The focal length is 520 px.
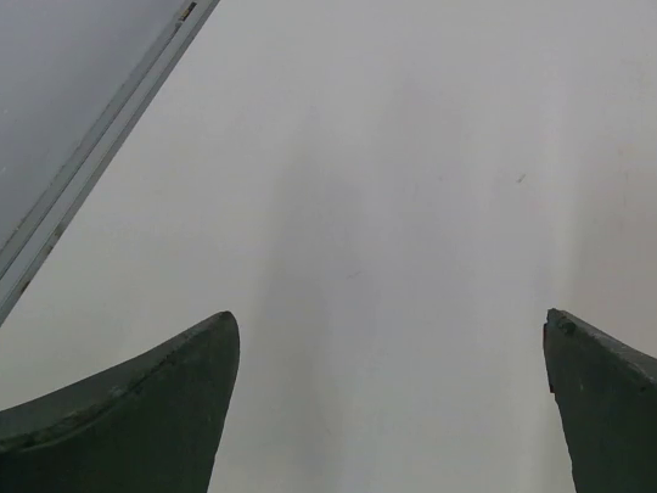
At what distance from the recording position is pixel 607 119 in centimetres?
32.1

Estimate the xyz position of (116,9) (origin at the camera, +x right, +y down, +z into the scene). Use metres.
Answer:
(-0.152, -0.172, 0.406)

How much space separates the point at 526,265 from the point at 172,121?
23.7cm

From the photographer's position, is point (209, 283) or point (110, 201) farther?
point (110, 201)

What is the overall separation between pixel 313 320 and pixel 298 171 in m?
0.10

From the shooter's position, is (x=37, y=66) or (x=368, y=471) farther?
(x=37, y=66)

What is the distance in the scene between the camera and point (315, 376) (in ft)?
0.79

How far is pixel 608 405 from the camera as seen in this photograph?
0.10m

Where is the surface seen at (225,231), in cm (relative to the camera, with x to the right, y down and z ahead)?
(-5.5, -0.8, 29.5)

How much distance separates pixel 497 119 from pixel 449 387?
7.21 inches

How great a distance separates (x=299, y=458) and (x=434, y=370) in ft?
0.23

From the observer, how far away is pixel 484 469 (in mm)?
210

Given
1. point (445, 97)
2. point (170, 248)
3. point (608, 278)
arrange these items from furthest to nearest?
1. point (445, 97)
2. point (170, 248)
3. point (608, 278)

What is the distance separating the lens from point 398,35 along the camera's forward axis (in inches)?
15.22

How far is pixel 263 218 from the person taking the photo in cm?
29.8

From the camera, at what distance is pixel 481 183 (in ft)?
0.98

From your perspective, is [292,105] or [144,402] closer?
[144,402]

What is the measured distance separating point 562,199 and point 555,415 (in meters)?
0.13

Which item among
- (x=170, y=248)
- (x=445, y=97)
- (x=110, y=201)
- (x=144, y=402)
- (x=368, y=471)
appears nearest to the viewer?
(x=144, y=402)

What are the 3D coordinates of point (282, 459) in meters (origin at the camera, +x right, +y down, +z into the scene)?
(-0.019, 0.090, 0.223)

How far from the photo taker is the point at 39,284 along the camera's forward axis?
28.6 centimetres

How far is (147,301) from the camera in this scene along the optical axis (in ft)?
0.90

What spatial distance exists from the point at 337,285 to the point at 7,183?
217mm
